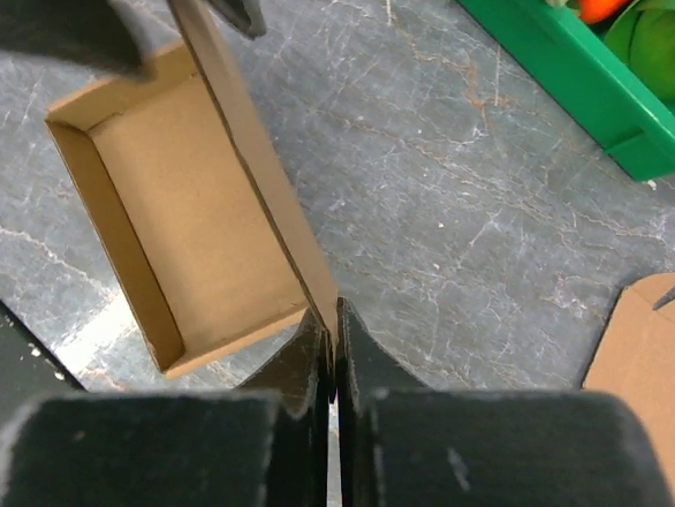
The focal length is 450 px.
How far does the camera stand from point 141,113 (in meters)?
0.218

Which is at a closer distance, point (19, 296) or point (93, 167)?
point (93, 167)

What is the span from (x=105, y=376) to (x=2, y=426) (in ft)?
0.189

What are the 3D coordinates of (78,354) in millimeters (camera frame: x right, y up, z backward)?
(-146, -57, -253)

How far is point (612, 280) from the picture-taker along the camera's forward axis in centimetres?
29.6

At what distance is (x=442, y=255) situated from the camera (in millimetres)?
284

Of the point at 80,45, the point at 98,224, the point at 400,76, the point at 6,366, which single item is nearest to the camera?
the point at 80,45

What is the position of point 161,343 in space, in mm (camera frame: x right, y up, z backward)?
(-80, -41, -205)

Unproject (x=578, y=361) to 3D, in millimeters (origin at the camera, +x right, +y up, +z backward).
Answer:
(155, -69, -286)

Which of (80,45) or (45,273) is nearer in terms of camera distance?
(80,45)

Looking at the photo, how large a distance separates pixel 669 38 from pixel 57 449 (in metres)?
0.407

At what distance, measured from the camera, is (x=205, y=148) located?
21.9 centimetres

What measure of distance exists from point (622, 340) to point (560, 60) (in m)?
0.180

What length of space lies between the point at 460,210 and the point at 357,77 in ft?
0.356

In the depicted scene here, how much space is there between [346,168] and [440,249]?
0.078 metres

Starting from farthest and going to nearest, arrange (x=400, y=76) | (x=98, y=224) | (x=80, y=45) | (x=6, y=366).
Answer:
(x=400, y=76), (x=6, y=366), (x=98, y=224), (x=80, y=45)

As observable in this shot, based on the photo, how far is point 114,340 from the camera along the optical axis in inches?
10.08

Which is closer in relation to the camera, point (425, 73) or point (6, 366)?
point (6, 366)

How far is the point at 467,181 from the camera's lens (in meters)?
0.292

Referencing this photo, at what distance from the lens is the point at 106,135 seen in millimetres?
220

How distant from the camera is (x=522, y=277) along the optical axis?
0.947 feet

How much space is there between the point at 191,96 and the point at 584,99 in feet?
0.775

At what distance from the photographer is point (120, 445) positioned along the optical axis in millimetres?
32
